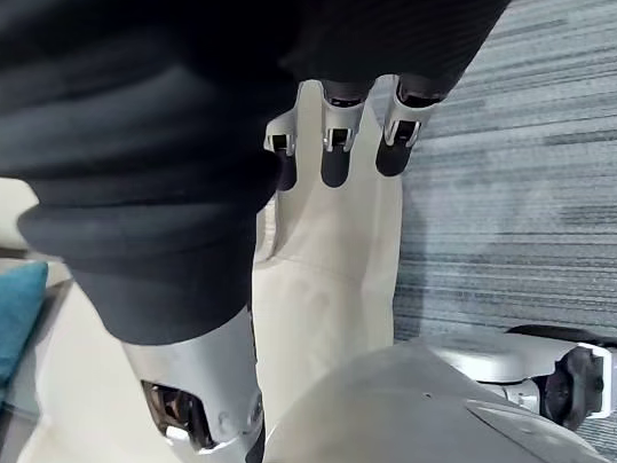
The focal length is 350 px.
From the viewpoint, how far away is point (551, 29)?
26.94 inches

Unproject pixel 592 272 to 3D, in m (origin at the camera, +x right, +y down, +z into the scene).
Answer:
(0.436, 0.064, 0.559)

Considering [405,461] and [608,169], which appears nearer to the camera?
[405,461]

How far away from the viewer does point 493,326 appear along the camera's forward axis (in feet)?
1.918

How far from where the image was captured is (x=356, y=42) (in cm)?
6.9

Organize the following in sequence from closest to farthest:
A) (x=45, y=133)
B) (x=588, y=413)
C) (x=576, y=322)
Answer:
(x=45, y=133) → (x=588, y=413) → (x=576, y=322)

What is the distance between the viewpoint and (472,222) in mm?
644

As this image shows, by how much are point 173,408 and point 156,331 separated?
0.85 inches

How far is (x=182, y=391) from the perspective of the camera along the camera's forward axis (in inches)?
2.82

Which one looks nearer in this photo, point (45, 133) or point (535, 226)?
point (45, 133)

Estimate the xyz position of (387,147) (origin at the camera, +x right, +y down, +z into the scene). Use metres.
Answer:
(0.038, -0.041, 0.174)

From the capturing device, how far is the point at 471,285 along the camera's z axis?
2.025 ft

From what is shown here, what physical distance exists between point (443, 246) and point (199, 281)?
0.647 meters

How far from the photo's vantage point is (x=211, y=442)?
0.078 m

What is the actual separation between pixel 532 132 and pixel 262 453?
2.361ft

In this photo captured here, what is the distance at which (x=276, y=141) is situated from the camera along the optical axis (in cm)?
15.4

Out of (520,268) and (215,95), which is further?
(520,268)

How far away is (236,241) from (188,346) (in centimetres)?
2.4

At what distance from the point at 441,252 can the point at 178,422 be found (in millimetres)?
637

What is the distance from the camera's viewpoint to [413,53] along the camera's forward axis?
0.251ft

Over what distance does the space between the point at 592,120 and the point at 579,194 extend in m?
0.128

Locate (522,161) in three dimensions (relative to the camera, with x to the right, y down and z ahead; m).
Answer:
(0.371, -0.121, 0.637)

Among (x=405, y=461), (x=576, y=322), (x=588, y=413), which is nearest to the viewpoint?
(x=405, y=461)
